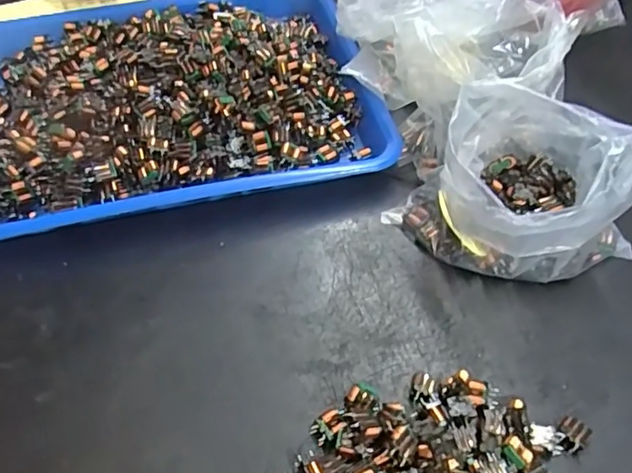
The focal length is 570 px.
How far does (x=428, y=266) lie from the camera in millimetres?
396

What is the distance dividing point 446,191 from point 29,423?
28.1 cm

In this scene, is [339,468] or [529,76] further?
[529,76]

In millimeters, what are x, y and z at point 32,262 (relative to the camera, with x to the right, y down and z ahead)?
(-197, 18, 391)

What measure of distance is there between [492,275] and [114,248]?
260 mm

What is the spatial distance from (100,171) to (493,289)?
284 millimetres

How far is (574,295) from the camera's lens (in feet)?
1.273

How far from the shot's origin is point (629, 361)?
0.359m

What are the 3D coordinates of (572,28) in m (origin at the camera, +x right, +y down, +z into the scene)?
(0.182, -0.148, 0.420)

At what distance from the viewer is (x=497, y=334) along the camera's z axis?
1.207ft

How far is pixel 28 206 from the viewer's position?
40.4 cm

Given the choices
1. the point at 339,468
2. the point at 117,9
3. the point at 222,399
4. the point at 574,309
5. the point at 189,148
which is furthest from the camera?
the point at 117,9

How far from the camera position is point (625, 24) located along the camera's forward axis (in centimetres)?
53.5

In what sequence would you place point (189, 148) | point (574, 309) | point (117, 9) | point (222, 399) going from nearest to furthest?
1. point (222, 399)
2. point (574, 309)
3. point (189, 148)
4. point (117, 9)

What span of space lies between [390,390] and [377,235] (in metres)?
0.116

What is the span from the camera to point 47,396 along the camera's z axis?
1.106 feet

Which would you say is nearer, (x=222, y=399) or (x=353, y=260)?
(x=222, y=399)

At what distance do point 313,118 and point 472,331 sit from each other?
0.652 ft

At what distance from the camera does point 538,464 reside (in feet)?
1.032

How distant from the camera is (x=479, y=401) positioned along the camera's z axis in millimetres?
333

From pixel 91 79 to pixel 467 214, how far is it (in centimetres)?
30.6

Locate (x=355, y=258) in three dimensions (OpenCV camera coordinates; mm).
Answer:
(27, 15, 400)

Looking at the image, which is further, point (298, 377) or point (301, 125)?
point (301, 125)
